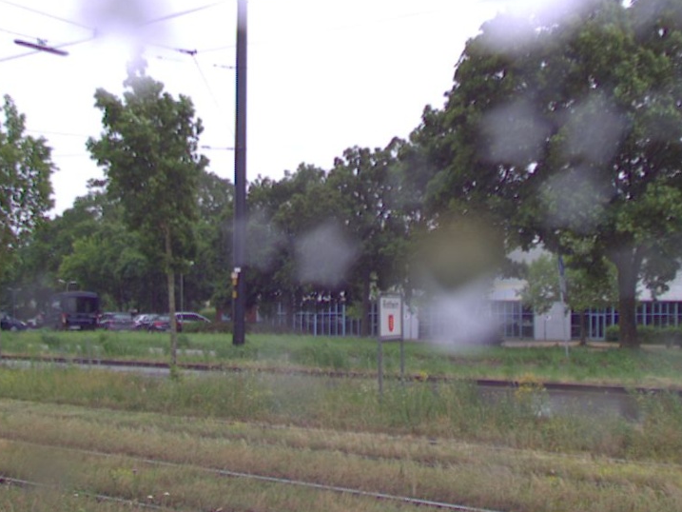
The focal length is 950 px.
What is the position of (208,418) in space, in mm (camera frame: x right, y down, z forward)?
(-1922, 2291, 13606)

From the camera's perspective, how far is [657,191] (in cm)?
2756

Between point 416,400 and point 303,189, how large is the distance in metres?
41.3

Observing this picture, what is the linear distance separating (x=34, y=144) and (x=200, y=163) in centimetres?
533

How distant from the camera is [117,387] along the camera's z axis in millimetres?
15710

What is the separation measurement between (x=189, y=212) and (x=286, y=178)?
38360mm

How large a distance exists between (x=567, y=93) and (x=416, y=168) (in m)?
9.24

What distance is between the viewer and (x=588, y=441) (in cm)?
1034

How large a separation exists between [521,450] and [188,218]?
380 inches

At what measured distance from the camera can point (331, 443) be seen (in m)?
10.5

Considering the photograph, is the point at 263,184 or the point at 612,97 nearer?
the point at 612,97

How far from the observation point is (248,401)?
14.0m

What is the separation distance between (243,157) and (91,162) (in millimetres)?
12545

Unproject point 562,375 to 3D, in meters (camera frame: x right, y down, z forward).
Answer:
(4.44, 2.35, 19.28)

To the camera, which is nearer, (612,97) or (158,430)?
(158,430)

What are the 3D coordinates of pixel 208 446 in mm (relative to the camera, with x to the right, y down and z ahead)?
(-1407, 1958, 9905)

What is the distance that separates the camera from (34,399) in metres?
15.9

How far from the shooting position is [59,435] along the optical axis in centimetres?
1078

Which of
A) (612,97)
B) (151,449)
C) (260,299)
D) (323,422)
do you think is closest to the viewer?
(151,449)

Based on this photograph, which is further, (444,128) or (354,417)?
(444,128)

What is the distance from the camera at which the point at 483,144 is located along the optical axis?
30.8m

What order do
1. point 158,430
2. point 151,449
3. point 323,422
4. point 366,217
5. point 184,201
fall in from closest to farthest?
point 151,449, point 158,430, point 323,422, point 184,201, point 366,217

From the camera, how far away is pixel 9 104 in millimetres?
20261
